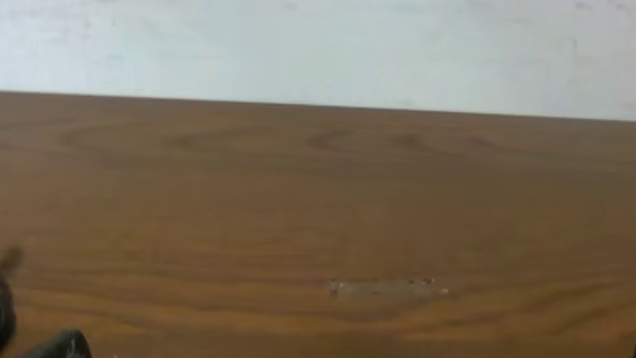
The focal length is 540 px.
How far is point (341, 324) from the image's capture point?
0.330m

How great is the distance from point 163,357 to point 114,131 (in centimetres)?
30.5

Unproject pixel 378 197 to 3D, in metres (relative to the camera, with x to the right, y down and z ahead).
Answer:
(0.052, 0.016, 0.457)

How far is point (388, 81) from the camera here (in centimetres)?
60.4

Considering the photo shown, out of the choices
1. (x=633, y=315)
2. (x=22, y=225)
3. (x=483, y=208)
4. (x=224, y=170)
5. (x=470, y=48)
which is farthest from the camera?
(x=470, y=48)

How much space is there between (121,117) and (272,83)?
0.165 metres

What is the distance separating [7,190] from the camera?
448mm

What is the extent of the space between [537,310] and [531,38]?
346 millimetres

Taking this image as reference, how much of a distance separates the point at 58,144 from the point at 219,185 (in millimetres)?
173

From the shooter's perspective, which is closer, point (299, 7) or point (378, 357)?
point (378, 357)

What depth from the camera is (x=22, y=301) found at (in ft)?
1.114

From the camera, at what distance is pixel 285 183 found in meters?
0.471

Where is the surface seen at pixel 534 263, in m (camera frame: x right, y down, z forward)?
(0.161, 0.062, 0.387)

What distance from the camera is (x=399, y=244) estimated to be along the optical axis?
0.400 m

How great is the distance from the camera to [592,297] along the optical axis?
355 millimetres

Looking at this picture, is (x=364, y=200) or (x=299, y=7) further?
(x=299, y=7)

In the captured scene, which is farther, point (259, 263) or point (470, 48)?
point (470, 48)

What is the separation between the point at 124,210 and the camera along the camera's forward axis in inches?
16.85

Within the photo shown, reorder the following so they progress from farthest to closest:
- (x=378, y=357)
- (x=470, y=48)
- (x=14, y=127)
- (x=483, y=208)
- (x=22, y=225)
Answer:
(x=470, y=48)
(x=14, y=127)
(x=483, y=208)
(x=22, y=225)
(x=378, y=357)

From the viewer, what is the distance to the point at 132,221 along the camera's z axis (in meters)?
0.415

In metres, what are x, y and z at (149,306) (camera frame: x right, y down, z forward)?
(-0.105, 0.079, 0.340)

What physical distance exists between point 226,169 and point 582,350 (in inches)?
12.64

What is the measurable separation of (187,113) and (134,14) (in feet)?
0.375
